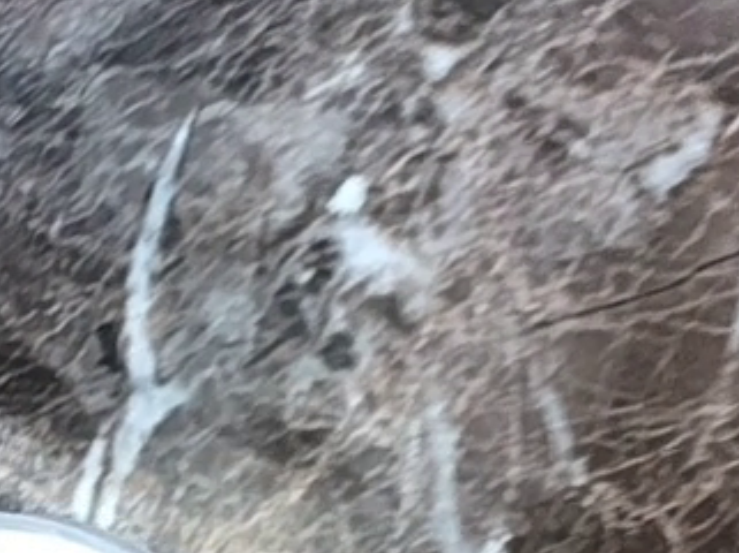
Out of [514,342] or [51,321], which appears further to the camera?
[51,321]

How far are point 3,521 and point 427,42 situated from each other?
0.090 meters

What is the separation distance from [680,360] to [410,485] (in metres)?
0.042

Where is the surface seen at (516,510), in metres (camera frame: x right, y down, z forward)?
(0.021, 0.032, 0.105)

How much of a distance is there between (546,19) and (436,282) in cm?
4.2

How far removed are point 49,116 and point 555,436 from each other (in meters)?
0.102

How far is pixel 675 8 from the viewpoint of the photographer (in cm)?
10.6

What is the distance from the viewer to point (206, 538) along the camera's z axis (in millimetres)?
117

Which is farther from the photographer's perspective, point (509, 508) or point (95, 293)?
point (95, 293)

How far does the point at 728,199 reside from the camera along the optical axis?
10.2cm

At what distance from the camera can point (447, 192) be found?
0.113 metres

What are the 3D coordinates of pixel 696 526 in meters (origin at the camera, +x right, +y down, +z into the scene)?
(0.045, 0.033, 0.098)

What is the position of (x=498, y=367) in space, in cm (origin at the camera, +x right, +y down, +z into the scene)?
(1.8, 1.2, 10.8)

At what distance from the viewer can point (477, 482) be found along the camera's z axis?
107mm

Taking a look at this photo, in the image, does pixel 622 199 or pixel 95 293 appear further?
pixel 95 293

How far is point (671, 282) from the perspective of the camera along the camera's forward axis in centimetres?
10.3

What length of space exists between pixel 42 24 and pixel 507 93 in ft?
0.289

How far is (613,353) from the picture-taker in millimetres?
104

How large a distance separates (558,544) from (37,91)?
118mm

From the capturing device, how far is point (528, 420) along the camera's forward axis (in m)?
0.106

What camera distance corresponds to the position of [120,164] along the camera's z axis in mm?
128
